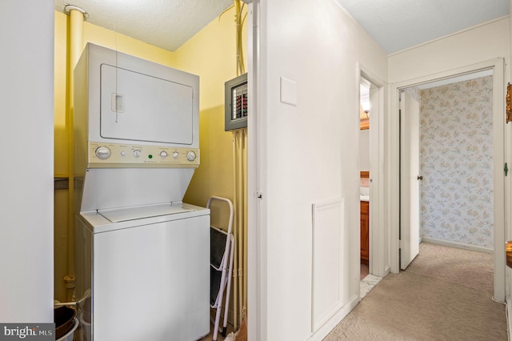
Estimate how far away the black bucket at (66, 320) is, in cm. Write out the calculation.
Edge pixels: (62, 305), (62, 337)
Actual span ~ 20.0 cm
Apparent span = 337 - 305 = 32 px
Focal length ~ 240 px
Distance from the camera = focal length * actual span / apparent span = 240 * 20.0 / 32 = 150.0 cm
